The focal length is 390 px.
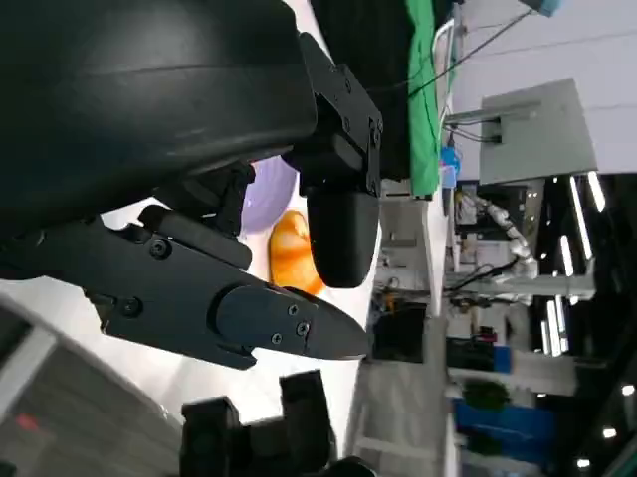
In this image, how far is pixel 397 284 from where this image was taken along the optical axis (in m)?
2.52

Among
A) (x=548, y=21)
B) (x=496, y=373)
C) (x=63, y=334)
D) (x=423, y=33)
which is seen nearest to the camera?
(x=63, y=334)

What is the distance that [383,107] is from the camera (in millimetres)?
904

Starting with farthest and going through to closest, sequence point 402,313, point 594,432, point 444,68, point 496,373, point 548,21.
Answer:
point 496,373, point 594,432, point 402,313, point 548,21, point 444,68

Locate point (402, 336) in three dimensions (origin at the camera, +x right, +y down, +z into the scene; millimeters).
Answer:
(501, 616, 2494)

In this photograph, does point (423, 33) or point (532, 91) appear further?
point (532, 91)

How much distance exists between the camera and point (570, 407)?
4.05m

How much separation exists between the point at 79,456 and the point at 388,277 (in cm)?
195.7

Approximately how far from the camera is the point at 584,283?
1.99m

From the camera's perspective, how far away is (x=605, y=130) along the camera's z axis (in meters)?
1.93

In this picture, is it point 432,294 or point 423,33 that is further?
point 432,294

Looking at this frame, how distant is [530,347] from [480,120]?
3.83 m

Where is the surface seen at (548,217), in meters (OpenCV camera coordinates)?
(2.647, -0.270, 4.577)

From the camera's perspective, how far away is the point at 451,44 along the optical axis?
1.27 metres

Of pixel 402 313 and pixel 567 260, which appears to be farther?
pixel 567 260

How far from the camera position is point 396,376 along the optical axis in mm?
3090

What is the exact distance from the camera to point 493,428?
4299 mm

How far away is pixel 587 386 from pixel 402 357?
2856 mm

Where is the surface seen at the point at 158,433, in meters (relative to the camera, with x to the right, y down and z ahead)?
(-0.458, 0.541, 1.078)

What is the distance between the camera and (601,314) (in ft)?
12.81

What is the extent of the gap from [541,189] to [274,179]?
4.97m

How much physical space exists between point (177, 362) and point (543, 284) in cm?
218.6

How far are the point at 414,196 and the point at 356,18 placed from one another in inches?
18.48
